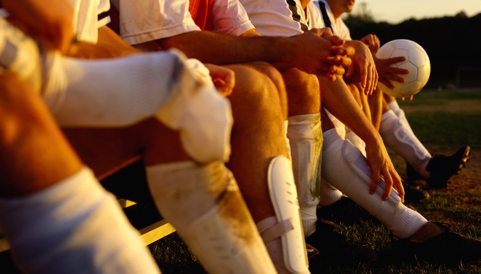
The z-distance from the camera to the white sock cuff at (303, 119) is 8.2 ft.
Measured across, the white soccer ball at (410, 64) comes to 0.7 ft.
The length of the white sock cuff at (303, 119) is about 0.3 ft.
Between the white sock cuff at (303, 119) and the white soccer ball at (410, 64), the distance is 3.0 ft.
